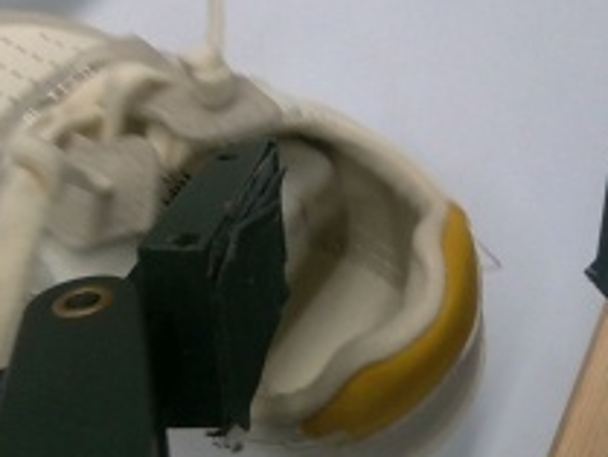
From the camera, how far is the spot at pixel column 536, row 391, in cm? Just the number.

16.3

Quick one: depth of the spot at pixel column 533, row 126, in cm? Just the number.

19.5

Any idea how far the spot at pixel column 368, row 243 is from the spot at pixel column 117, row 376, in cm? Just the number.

10.2

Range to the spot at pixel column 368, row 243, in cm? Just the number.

16.1

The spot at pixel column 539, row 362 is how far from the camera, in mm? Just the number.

166

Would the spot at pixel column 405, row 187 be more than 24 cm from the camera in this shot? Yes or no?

No

